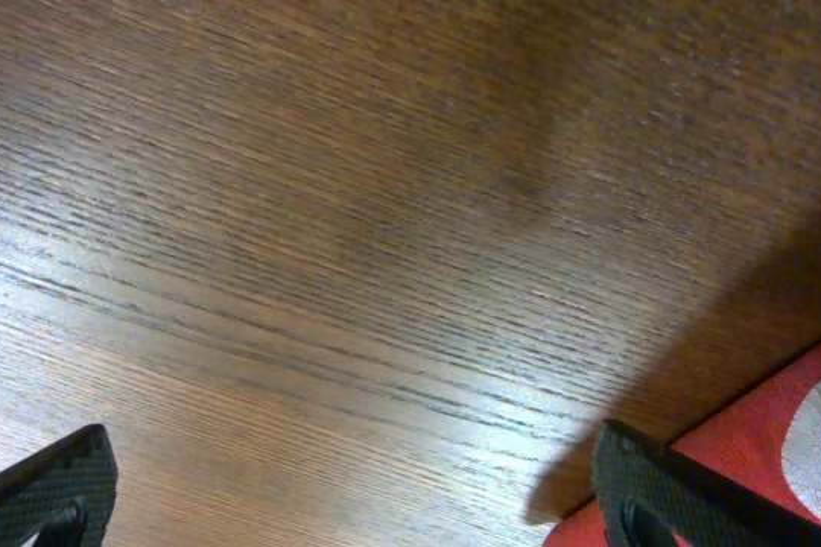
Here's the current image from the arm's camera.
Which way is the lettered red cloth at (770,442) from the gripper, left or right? right
